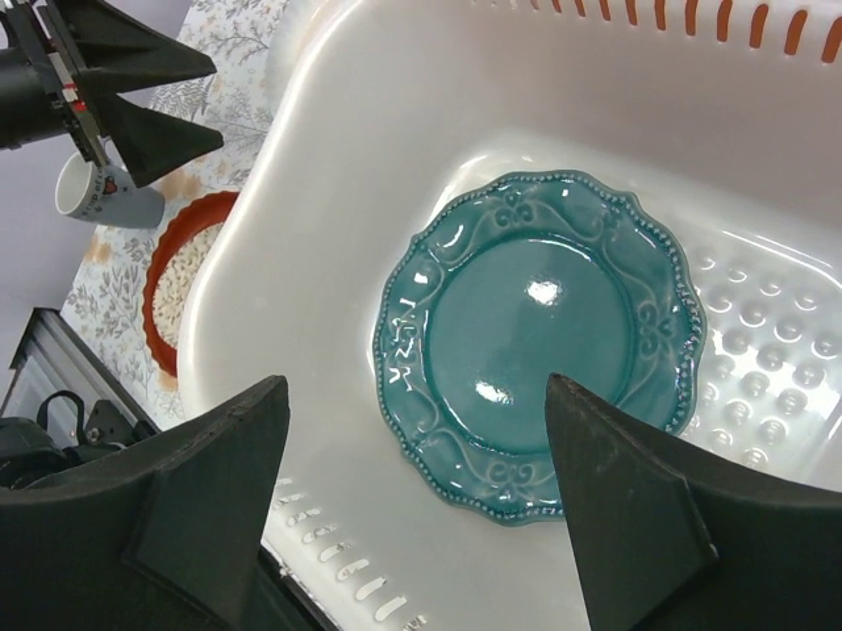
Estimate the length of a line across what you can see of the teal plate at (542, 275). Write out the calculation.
Physical size ≈ 19.7 cm
Edge pixels: (399, 437), (674, 238)
Size in the image = √((674 − 399)² + (437 − 238)²) = 339 px
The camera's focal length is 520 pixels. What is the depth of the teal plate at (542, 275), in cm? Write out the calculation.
Depth = focal length × physical size ÷ size in the image = 520 × 19.7 ÷ 339 = 30.2 cm
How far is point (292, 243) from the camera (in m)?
0.33
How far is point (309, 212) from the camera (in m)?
0.33
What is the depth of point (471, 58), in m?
0.29
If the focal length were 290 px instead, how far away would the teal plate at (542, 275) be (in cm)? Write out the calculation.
Depth = focal length × physical size ÷ size in the image = 290 × 19.7 ÷ 339 = 16.9 cm
